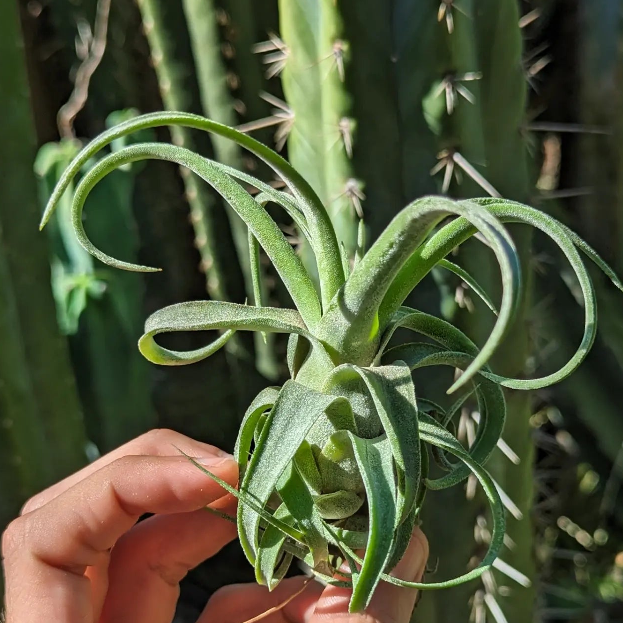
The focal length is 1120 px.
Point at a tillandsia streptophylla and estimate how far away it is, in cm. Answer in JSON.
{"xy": [346, 363], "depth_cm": 23.7}
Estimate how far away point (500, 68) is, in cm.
30.8
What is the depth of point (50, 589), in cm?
28.9
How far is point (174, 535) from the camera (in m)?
0.338
